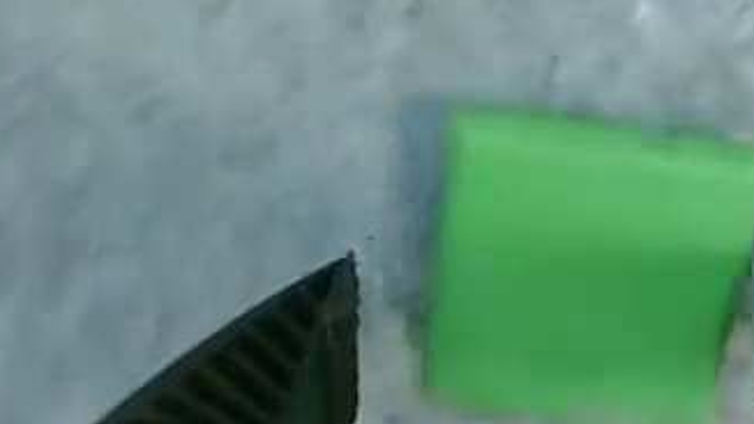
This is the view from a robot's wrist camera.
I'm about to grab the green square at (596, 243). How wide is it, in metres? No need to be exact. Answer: 0.03
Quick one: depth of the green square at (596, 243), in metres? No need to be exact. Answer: 0.12
